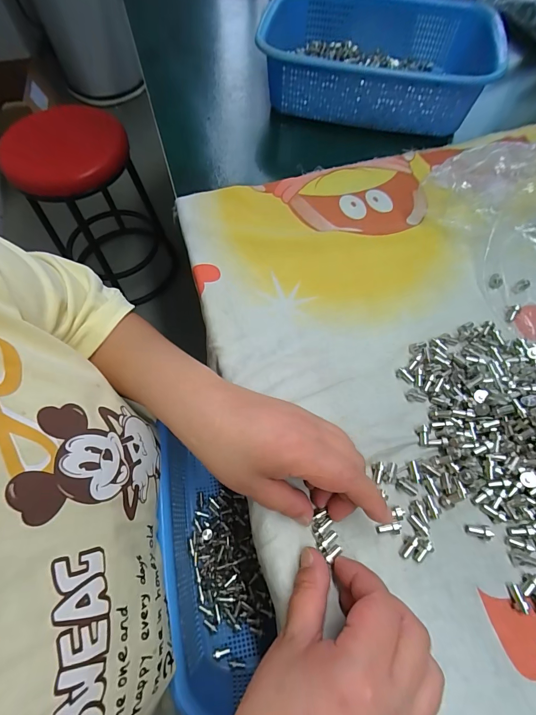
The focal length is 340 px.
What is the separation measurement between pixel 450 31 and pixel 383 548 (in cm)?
61.7

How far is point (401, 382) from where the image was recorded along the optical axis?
11.25 inches

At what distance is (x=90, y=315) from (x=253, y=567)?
0.953ft

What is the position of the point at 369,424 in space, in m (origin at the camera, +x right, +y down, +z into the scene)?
(0.081, 0.054, 0.269)

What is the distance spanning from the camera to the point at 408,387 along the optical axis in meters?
0.282

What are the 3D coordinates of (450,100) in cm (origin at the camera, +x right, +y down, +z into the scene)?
(20.6, -28.8, 39.4)

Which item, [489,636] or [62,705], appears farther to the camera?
[489,636]

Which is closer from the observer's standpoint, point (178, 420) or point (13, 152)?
point (178, 420)

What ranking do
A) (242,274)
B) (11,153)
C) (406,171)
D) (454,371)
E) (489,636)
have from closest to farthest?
(489,636) → (454,371) → (242,274) → (406,171) → (11,153)

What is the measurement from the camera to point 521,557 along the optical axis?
0.224m

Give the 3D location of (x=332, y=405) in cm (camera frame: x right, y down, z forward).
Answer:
(5.3, 3.9, 27.5)

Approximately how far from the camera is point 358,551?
0.745ft

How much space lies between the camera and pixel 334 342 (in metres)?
0.303

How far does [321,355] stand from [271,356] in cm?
4.3

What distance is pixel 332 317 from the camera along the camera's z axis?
0.317 metres

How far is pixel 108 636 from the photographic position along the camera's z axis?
0.178 metres

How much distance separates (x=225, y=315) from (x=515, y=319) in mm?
265

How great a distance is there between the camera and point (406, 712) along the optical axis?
0.508 feet

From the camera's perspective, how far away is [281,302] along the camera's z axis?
32.5 cm

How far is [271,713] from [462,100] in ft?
1.834

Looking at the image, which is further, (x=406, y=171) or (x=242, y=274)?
(x=406, y=171)

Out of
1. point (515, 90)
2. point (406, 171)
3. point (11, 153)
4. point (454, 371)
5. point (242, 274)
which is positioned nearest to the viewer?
point (454, 371)

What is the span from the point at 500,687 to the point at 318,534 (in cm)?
13.2
